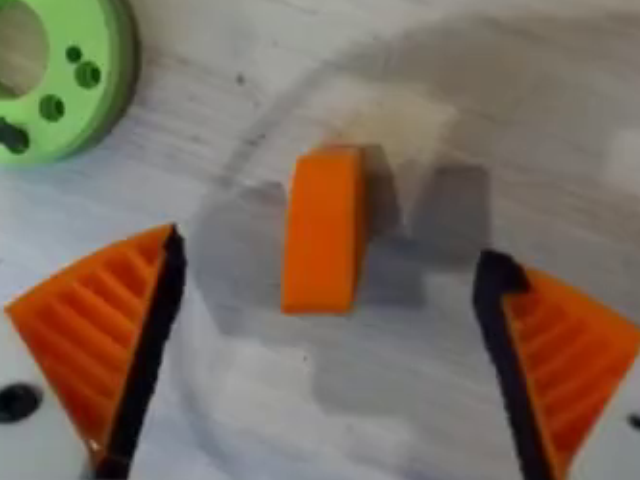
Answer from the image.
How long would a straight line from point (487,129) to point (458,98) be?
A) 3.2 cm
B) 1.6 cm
B
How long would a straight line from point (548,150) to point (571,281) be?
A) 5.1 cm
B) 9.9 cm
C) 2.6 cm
A
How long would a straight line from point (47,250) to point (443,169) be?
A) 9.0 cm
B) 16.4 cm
B
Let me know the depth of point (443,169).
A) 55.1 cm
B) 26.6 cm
B
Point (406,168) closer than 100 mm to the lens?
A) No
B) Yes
A
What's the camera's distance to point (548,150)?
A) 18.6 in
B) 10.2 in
B
